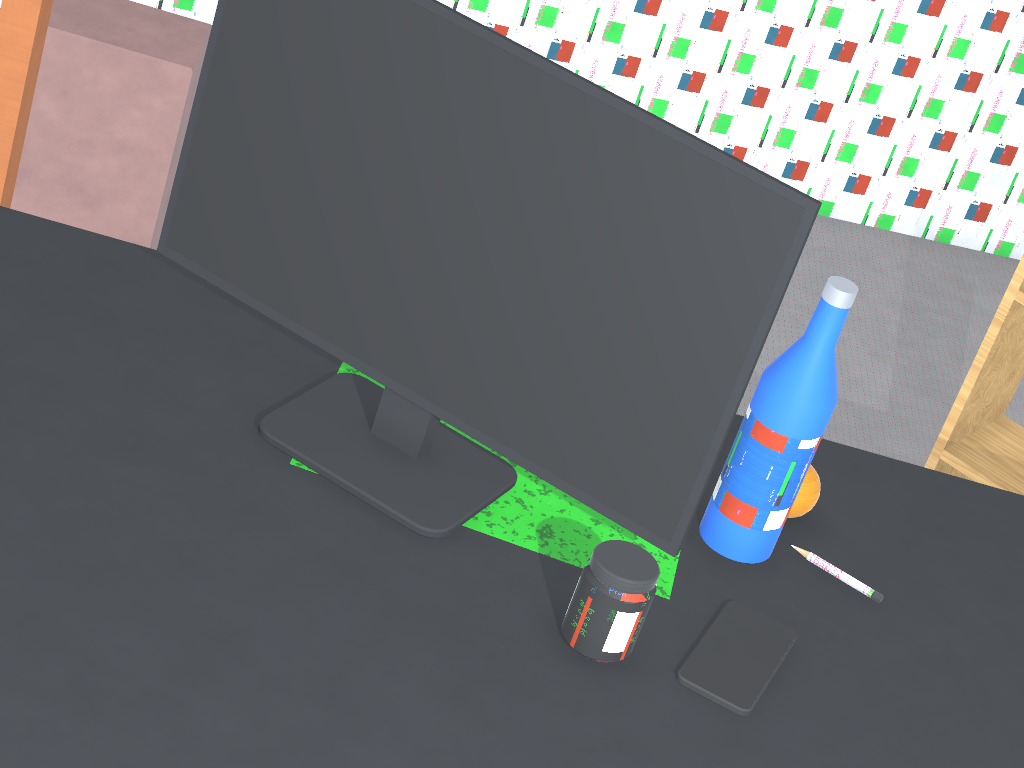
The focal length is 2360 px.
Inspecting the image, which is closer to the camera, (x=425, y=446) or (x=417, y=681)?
(x=417, y=681)

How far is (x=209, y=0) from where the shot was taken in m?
4.954

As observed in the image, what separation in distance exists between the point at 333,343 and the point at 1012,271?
3426mm

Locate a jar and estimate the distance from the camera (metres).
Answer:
[611, 601], 2.067 metres

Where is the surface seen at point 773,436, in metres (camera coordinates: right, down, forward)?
(0.247, 0.050, 2.238)

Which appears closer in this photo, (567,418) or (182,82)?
(567,418)

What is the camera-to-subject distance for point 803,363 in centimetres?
221.3

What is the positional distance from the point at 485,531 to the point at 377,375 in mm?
182

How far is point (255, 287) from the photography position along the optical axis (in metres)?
2.292

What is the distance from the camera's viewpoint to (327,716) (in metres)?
1.939

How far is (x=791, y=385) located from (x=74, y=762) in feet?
2.553

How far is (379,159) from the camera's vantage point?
2.169 metres

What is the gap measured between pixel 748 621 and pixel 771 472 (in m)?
0.146

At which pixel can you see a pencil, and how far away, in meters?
[841,575], 2.331 meters

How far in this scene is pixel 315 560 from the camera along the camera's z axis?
211.2 centimetres

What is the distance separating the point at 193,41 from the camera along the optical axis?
3.821 metres

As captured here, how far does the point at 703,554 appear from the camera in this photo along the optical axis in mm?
2303

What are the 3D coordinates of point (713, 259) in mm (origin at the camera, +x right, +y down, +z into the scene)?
(173, -107, 2030)

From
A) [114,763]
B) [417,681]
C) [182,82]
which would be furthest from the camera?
[182,82]
